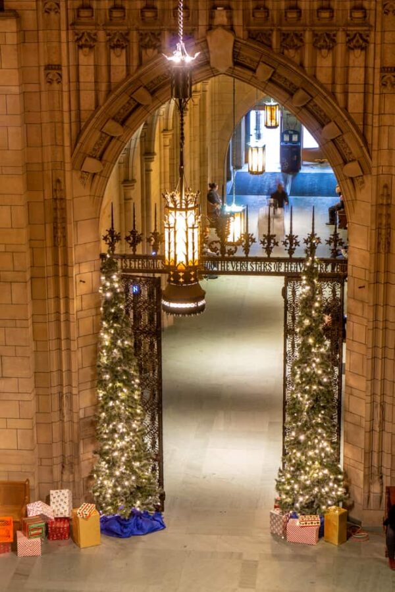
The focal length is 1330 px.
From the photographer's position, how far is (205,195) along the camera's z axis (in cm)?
3450

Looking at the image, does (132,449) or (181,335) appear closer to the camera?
(132,449)

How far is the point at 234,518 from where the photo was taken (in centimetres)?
1988

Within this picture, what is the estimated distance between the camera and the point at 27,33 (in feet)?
59.7

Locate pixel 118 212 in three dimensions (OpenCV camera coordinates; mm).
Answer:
(-1503, -1578, 25172)

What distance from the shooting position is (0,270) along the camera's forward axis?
18703 mm

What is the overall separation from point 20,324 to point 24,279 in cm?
67

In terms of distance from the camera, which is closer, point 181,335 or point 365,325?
point 365,325

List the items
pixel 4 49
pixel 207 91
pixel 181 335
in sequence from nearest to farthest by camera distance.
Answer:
1. pixel 4 49
2. pixel 181 335
3. pixel 207 91

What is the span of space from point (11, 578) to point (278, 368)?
9.03 m

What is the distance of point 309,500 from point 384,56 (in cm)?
639

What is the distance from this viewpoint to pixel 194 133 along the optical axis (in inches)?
1298

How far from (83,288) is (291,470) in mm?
4013

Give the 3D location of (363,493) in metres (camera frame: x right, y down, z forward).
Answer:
(2.41, 2.86, 19.28)

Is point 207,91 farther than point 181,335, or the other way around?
point 207,91

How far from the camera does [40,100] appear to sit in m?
18.4

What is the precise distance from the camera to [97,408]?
19.4 meters

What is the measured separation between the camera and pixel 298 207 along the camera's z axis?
130 ft

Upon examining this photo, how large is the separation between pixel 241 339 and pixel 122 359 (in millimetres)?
8688

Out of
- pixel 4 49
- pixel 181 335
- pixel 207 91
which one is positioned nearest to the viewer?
pixel 4 49

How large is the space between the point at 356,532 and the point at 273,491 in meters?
1.86

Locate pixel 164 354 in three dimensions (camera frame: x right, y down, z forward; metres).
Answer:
(-0.67, 1.17, 26.70)

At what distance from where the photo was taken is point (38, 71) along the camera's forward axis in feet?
60.1
